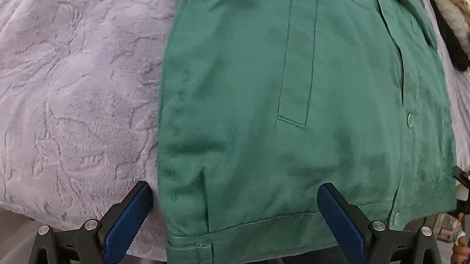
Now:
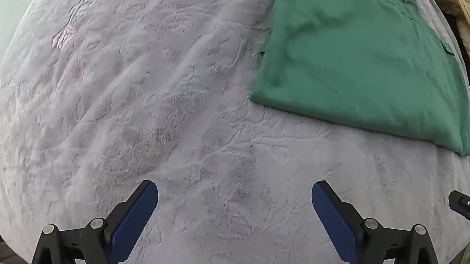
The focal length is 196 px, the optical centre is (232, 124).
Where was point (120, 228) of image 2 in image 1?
on the gripper
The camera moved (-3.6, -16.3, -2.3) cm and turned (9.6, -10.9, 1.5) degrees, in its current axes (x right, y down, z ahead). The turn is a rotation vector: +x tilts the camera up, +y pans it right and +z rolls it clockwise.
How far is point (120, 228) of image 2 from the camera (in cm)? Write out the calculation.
Match in image 1: it moves with the camera, so can't triangulate
Estimated depth ≈ 6.5 cm
